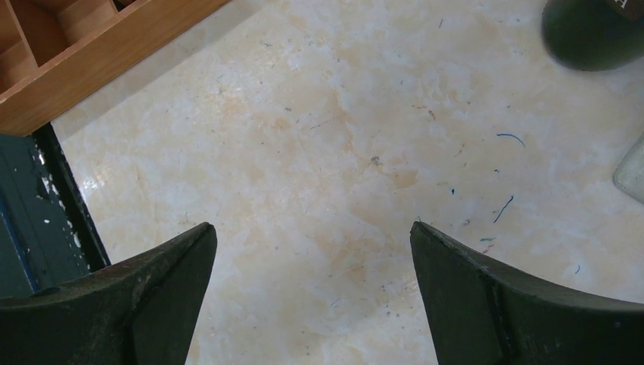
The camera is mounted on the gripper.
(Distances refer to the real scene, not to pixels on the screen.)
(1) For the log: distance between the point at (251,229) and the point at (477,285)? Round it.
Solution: 22 centimetres
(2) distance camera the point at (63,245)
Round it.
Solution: 32 centimetres
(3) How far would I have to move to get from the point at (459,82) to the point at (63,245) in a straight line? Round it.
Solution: 39 centimetres
